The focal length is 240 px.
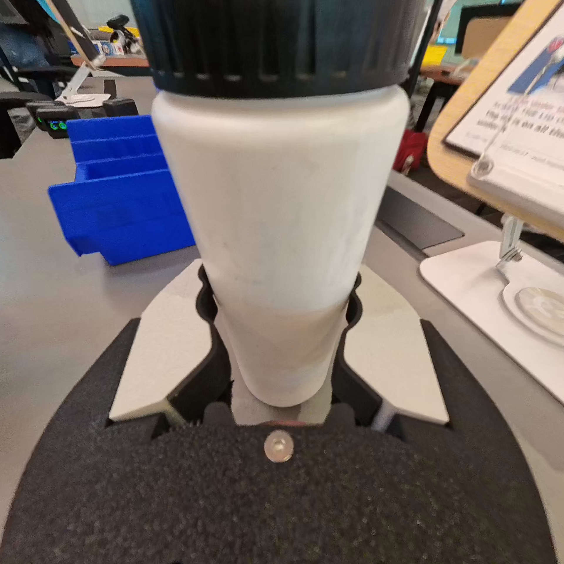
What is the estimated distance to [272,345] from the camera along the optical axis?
105mm

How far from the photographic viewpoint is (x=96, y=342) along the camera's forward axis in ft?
0.691

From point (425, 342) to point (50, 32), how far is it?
2640 mm

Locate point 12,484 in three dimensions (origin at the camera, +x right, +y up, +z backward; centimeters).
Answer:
(-16.4, -12.4, -14.4)

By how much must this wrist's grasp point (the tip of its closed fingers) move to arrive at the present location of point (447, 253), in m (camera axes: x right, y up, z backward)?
(0.221, 0.027, -0.173)

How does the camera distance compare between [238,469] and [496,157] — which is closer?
[238,469]

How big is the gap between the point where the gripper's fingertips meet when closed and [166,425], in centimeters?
10.0

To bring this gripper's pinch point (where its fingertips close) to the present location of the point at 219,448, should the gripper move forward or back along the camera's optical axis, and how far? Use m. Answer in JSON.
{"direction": "back", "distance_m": 0.094}

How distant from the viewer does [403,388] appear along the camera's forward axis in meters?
0.064

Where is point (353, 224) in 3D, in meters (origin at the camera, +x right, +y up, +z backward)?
(0.020, 0.016, -0.067)

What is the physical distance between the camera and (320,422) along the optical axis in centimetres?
17.6

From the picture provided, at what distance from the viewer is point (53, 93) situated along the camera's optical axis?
3.362 ft

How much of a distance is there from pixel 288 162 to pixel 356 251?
4.1 cm

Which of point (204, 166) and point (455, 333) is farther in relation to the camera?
point (455, 333)

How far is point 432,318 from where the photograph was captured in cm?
24.6

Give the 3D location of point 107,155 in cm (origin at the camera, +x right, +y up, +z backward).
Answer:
(-26.2, 19.0, -35.6)

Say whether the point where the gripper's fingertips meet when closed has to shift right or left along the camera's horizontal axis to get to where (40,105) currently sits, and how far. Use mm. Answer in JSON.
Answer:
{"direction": "left", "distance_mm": 598}

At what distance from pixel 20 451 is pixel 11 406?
0.037 meters

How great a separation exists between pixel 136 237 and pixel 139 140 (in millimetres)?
203

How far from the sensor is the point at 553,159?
159 millimetres

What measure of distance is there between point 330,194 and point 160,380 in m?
0.066

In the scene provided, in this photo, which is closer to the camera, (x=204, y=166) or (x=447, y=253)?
(x=204, y=166)

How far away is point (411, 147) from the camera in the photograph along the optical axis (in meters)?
2.046

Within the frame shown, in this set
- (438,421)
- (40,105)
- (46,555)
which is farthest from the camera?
(40,105)

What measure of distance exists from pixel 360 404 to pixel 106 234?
0.282 meters

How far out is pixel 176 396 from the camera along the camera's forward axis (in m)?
0.062

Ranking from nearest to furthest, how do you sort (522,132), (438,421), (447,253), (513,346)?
(438,421)
(522,132)
(513,346)
(447,253)
